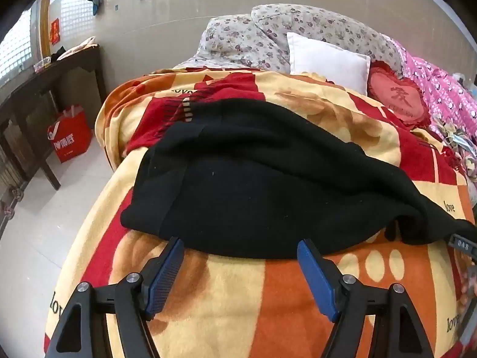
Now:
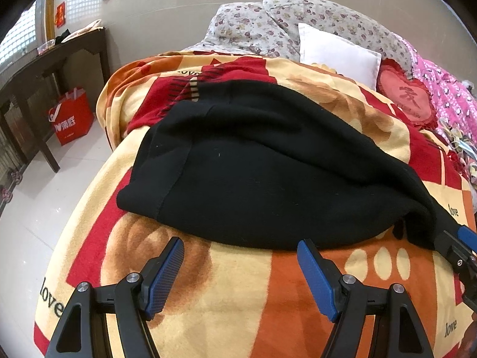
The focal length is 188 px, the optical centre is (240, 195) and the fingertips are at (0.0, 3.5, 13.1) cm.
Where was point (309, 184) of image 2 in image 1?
[300, 196]
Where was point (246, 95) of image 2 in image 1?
[236, 114]
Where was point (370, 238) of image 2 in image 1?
[360, 242]
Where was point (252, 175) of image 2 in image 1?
[245, 192]
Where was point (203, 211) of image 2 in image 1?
[200, 226]
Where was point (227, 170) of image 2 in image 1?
[221, 187]
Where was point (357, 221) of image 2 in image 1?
[346, 227]
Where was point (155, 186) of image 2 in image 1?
[155, 205]
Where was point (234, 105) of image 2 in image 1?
[225, 124]
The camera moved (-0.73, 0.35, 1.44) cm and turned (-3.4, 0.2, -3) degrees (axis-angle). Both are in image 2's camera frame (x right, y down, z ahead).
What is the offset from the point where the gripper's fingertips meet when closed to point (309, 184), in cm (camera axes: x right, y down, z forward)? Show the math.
Match in image 1: (300, 196)
Lens distortion: too large to triangulate
Depth by eye ≈ 18.3 cm
Right of the camera ≈ 7.1 cm
Down from the camera ≈ -1.1 cm
Offset = (right, down, depth) - fingertips = (7.1, -1.1, 18.3) - (0.0, 3.5, 13.1) = (7.1, -4.6, 5.2) cm
Is that point where the fingertips would close? no
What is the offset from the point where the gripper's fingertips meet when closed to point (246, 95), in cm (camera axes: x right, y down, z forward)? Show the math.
Match in image 1: (236, 114)
Lens distortion: too large to triangulate
Depth by eye ≈ 23.2 cm
Right of the camera ≈ 0.8 cm
Down from the camera ≈ -13.7 cm
Offset = (right, down, depth) - fingertips = (0.8, -13.7, 23.2) - (0.0, 3.5, 13.1) = (0.8, -17.2, 10.1) cm
Is that point where the fingertips would close? no
